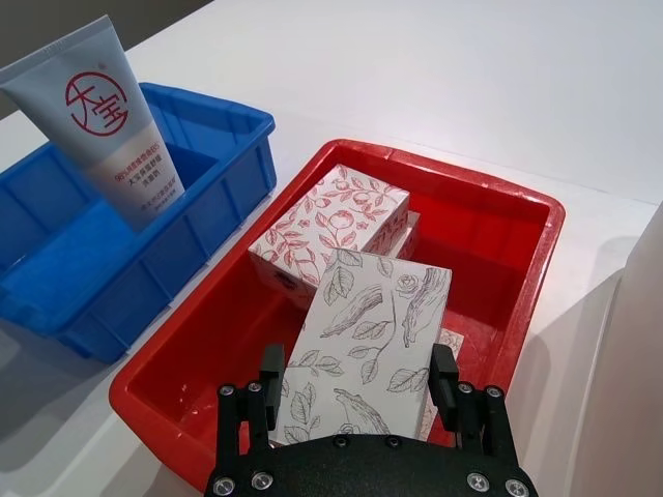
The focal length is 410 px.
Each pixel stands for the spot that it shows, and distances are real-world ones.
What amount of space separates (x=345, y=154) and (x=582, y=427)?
258 mm

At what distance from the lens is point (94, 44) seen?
9.26 inches

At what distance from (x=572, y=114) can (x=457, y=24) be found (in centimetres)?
24.9

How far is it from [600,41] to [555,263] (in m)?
0.406

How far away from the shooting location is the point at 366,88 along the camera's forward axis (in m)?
0.534

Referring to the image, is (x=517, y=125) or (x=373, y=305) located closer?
(x=373, y=305)

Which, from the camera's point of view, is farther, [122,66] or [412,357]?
[122,66]

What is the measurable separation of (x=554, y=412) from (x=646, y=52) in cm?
51.8

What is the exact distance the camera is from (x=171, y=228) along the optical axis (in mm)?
300

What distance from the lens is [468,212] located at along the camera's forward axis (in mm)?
314

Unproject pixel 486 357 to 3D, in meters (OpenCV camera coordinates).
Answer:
(0.111, 0.078, 0.295)

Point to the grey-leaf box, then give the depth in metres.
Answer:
(373,321), 0.175 metres

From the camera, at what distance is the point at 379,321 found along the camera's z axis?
175mm

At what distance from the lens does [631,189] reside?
0.403 m

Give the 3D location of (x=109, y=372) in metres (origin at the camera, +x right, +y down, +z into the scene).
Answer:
(-0.173, 0.094, 0.312)

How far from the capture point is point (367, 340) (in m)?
0.171

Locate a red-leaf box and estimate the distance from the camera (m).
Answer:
(326, 233), 0.274 m

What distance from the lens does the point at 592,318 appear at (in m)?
0.311

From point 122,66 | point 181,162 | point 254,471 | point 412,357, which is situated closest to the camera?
point 254,471
